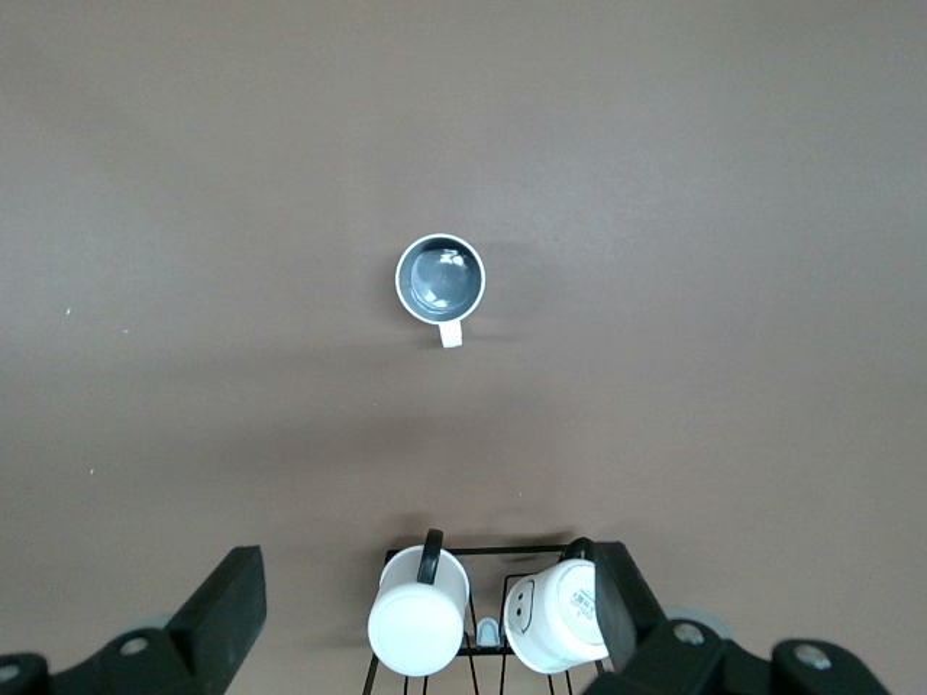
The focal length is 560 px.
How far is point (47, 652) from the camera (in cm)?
68.9
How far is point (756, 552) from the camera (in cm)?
65.3
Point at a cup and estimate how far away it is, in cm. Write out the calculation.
Location: (416, 616)
Endpoints: (378, 590), (463, 615)
Apparent span = √((463 − 378)² + (615 − 590)²) = 89 px
Physical span ≈ 8.1 cm
Depth = focal length × physical span ÷ apparent span = 560 × 8.1 ÷ 89 = 51.0 cm
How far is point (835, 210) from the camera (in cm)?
59.8
